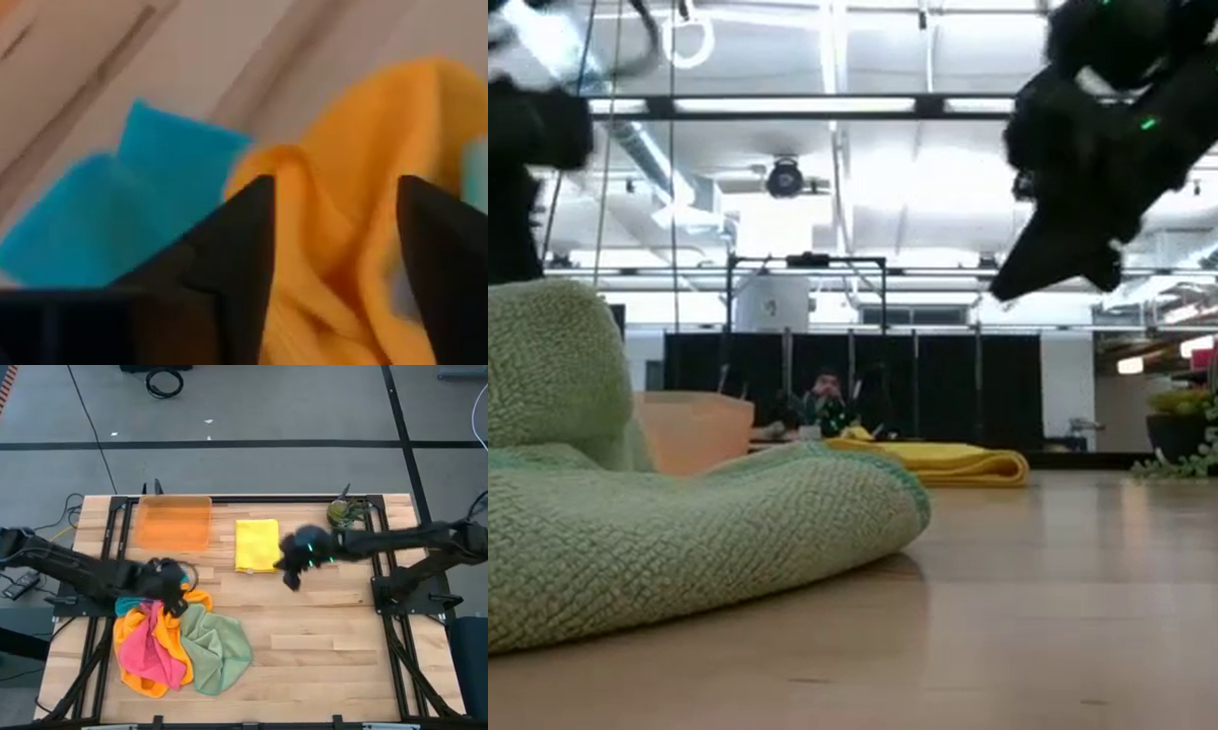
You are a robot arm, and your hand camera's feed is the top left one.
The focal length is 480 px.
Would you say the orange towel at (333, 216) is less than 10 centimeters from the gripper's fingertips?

Yes.

